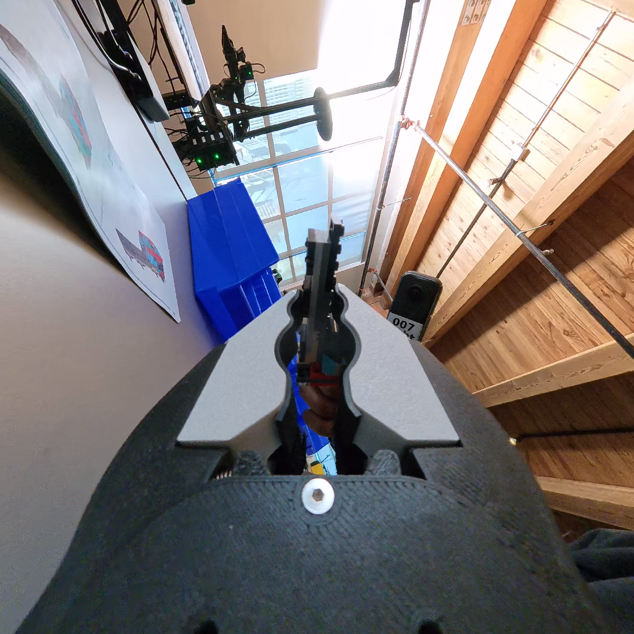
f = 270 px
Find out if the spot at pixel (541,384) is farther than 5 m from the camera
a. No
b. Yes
a
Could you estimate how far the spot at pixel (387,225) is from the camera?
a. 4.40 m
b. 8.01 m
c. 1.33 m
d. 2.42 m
a
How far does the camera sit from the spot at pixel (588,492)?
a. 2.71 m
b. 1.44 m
a
